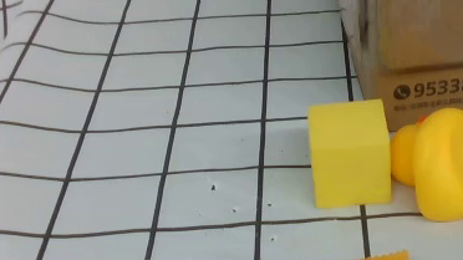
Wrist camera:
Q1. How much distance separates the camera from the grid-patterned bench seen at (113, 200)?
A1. Somewhere near 14.2 in.

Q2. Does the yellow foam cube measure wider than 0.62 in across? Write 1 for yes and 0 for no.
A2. 1

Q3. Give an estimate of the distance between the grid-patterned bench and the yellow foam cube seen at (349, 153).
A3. Around 4.6 in, point to point.

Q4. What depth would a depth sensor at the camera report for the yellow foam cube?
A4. Maybe 13.0 in.

